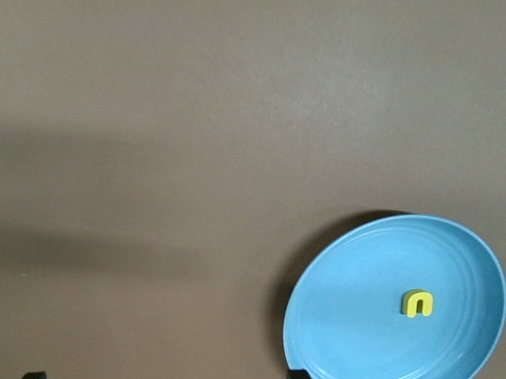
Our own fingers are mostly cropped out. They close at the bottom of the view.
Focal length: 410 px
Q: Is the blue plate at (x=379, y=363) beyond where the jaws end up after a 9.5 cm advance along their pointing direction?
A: Yes.
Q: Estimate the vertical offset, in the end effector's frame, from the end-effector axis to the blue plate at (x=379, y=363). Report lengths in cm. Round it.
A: 9 down
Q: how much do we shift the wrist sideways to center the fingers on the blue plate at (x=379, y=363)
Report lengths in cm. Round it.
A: 19 to the right
